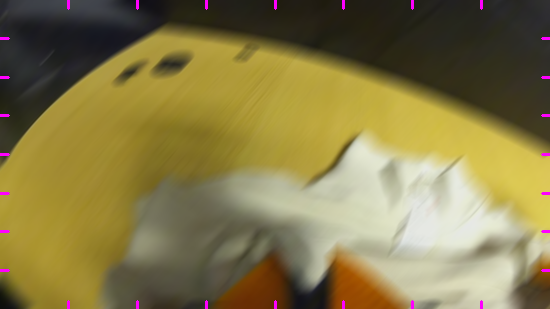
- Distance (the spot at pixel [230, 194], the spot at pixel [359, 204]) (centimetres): 11.0
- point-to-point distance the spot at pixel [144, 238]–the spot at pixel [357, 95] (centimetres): 33.2
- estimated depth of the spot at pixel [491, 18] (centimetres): 16.0
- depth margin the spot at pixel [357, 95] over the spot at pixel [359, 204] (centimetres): 13.5
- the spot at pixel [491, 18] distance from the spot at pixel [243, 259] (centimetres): 39.5
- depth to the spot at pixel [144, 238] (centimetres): 15.0
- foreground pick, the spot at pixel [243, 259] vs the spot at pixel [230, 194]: spot at pixel [243, 259]
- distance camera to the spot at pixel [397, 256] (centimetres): 14.3
